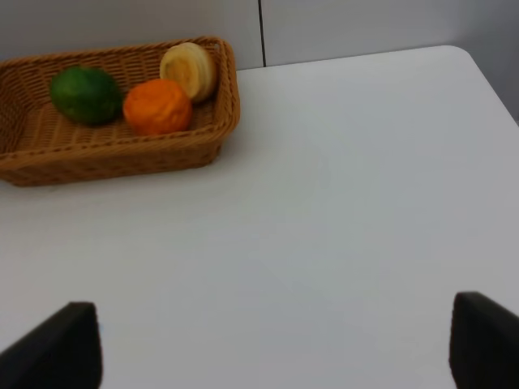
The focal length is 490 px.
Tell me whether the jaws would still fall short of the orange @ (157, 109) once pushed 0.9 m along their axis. Nope
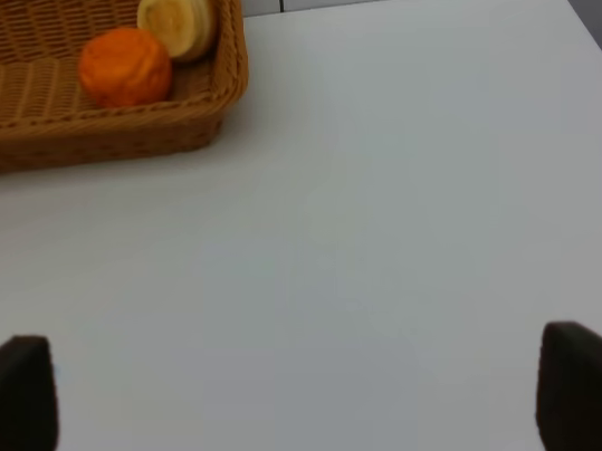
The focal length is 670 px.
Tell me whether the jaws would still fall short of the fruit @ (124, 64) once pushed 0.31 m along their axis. Yep
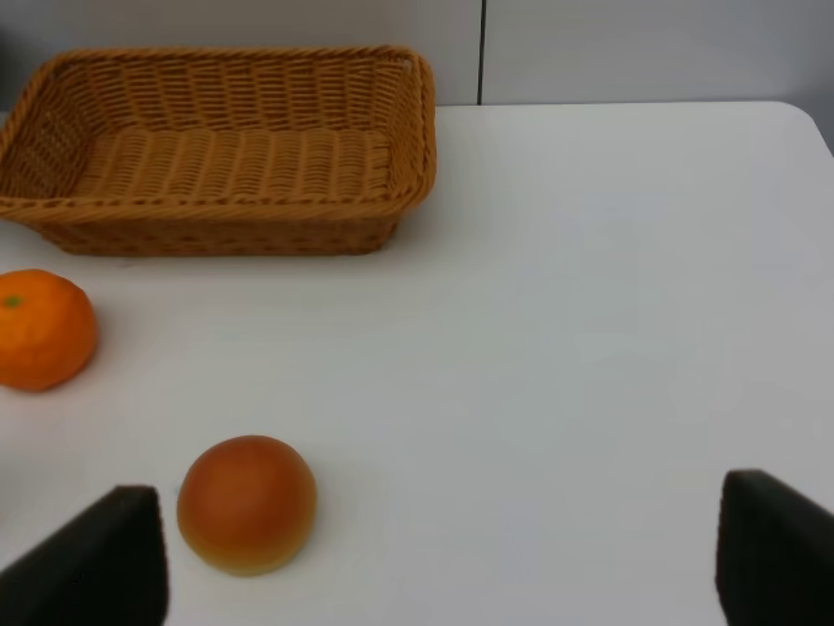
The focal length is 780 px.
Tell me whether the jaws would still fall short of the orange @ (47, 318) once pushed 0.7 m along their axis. Nope
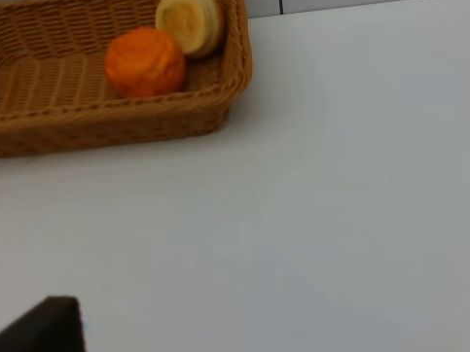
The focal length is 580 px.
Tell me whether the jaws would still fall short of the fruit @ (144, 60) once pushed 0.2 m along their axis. Yep
